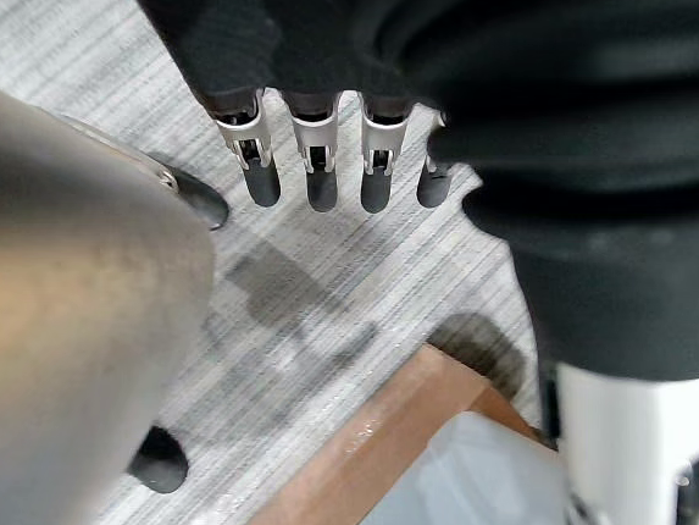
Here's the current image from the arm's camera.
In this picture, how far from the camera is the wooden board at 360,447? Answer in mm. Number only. 523
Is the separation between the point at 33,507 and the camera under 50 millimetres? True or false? false
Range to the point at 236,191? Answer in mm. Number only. 521
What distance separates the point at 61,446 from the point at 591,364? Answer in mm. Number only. 162
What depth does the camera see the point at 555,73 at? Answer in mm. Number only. 48
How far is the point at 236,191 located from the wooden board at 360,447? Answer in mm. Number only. 407
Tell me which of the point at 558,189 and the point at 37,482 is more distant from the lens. point at 37,482
